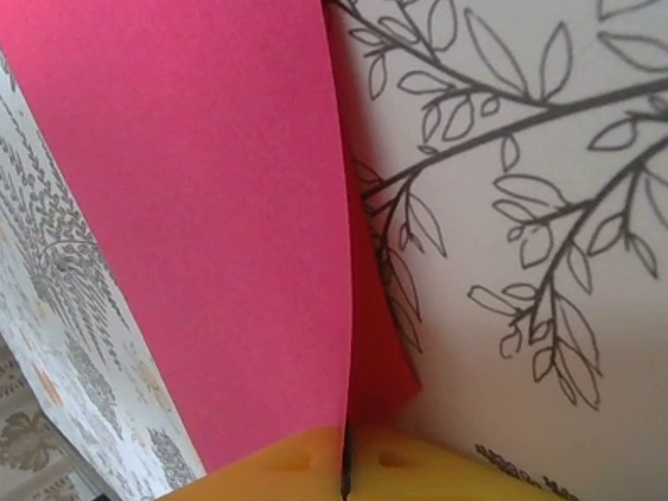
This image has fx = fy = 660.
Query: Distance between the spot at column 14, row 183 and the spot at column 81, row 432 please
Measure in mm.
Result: 260 millimeters.
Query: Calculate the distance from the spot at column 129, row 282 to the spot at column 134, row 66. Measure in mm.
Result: 66 millimeters.
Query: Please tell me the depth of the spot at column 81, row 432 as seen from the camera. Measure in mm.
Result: 441 millimeters.
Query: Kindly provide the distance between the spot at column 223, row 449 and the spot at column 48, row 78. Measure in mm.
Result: 91 millimeters.
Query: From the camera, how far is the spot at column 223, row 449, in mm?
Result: 157 millimeters.
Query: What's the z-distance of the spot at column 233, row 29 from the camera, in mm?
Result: 76 millimeters.
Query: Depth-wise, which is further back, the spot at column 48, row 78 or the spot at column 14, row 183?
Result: The spot at column 14, row 183.
